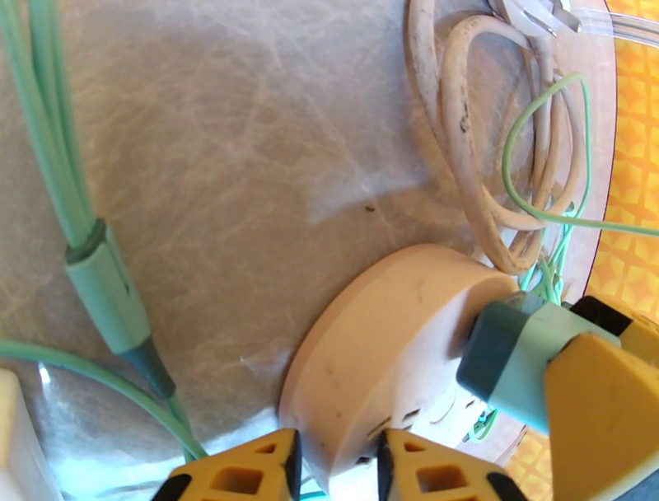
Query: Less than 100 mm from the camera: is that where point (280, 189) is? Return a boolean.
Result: True
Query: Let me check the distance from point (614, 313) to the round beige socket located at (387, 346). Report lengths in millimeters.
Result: 82 mm
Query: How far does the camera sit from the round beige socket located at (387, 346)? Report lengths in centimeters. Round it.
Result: 8 cm
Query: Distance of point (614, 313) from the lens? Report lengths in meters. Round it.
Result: 0.08 m
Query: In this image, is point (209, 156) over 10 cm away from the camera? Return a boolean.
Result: False
